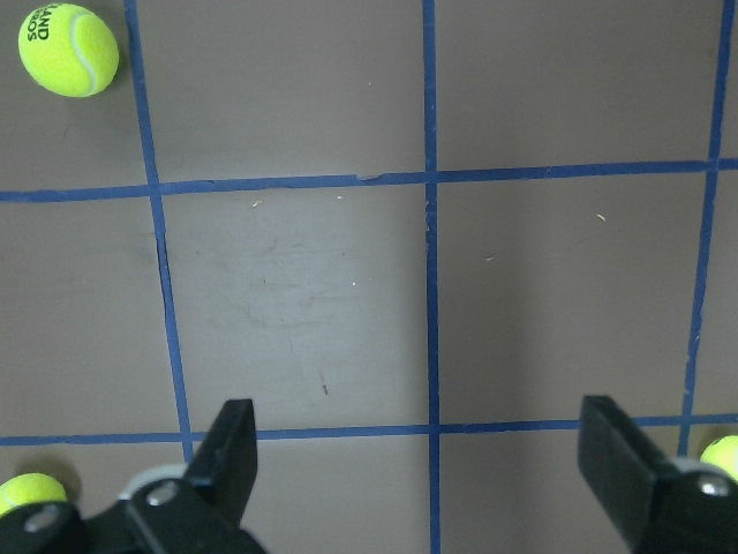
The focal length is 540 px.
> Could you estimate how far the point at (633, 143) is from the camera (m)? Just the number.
0.454
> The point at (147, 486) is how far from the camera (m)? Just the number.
0.099
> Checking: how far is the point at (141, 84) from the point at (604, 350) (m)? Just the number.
0.467
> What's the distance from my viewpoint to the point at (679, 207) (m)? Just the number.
0.466
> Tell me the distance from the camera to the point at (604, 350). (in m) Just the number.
0.497
